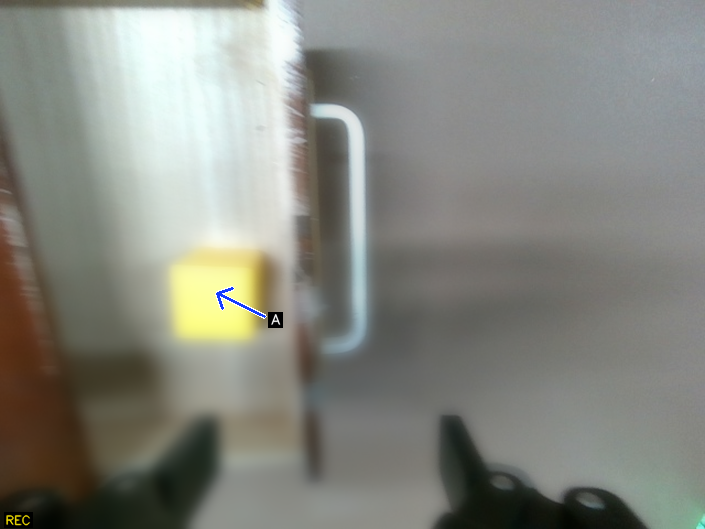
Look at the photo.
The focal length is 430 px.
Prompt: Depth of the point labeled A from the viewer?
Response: about 0.271 meters

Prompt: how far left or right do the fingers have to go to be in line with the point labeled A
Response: 0.078 meters left

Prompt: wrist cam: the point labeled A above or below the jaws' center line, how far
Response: 0.037 meters up

